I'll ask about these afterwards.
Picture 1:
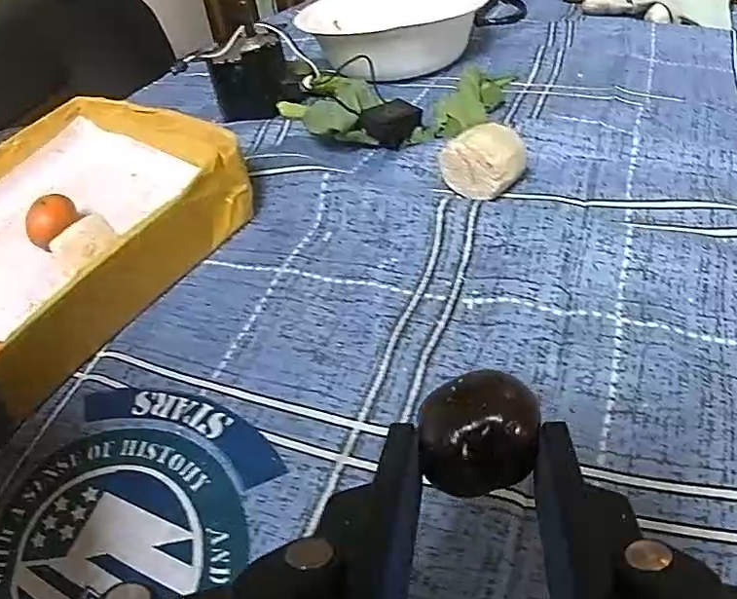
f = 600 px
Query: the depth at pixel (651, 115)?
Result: 32.9 centimeters or so.
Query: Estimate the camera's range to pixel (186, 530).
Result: I'd say 19.3 centimeters.
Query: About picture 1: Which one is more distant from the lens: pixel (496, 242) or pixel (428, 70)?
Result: Pixel (428, 70), I'd say.
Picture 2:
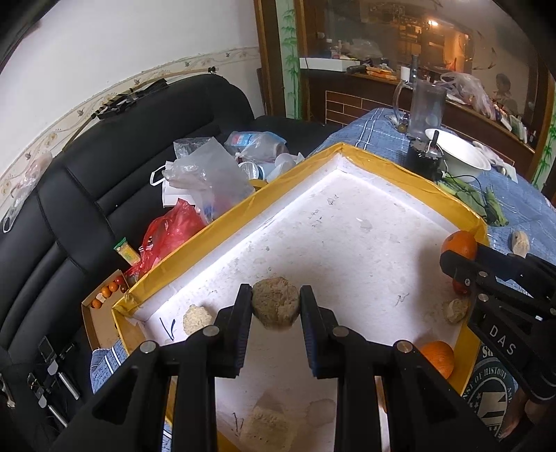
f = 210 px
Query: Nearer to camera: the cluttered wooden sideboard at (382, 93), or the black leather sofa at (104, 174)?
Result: It's the black leather sofa.
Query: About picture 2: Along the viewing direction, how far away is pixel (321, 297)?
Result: That's 16.9 centimeters.
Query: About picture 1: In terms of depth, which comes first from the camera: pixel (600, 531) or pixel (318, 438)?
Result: Pixel (600, 531) is nearer.
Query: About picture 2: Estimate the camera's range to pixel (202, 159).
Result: Close to 48.5 centimeters.
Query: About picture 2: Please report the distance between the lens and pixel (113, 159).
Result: About 55.6 centimeters.
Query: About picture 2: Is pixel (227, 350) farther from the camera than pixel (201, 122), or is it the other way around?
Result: Pixel (201, 122) lies farther out.
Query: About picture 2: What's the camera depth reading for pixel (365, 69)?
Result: 67.1 centimeters, roughly.
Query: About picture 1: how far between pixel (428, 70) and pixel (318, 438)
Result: Looks like 30.9 centimeters.
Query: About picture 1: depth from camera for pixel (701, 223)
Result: About 25.1 centimeters.
